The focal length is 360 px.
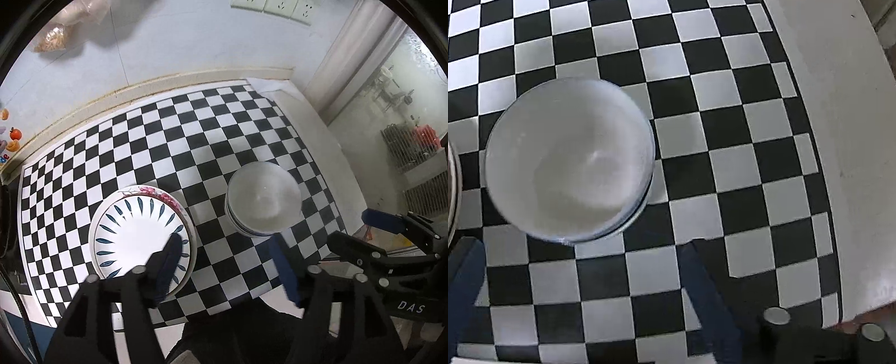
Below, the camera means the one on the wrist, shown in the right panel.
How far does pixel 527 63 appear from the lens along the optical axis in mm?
337

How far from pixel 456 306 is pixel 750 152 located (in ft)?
0.950

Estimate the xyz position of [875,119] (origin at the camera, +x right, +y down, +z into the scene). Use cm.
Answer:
(23.0, -6.1, 34.6)

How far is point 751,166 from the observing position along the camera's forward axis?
0.328m

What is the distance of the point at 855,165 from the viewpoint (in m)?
0.335

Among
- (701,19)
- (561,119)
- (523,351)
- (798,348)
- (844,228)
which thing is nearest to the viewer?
(798,348)

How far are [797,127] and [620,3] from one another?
0.757ft

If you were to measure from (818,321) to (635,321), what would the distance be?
0.174 meters

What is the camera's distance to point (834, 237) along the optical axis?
319 mm

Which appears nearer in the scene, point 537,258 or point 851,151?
point 537,258

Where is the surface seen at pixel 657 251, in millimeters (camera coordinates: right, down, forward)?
(-12, 61, 309)

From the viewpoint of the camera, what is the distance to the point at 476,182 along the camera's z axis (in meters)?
0.311

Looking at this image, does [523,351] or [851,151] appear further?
[851,151]

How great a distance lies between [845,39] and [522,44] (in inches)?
14.72

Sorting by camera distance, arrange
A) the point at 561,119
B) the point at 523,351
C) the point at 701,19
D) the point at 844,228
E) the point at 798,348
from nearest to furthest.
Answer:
the point at 798,348, the point at 561,119, the point at 523,351, the point at 844,228, the point at 701,19

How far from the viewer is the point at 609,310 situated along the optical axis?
297 mm

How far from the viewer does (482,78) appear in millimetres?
332

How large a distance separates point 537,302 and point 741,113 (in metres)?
0.259

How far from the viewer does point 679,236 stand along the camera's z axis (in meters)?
0.312

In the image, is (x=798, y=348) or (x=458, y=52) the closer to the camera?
(x=798, y=348)

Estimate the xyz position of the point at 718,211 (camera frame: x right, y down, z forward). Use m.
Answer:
(0.043, 0.026, 0.318)

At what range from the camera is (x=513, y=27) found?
13.59 inches

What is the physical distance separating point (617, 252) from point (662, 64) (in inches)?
7.33
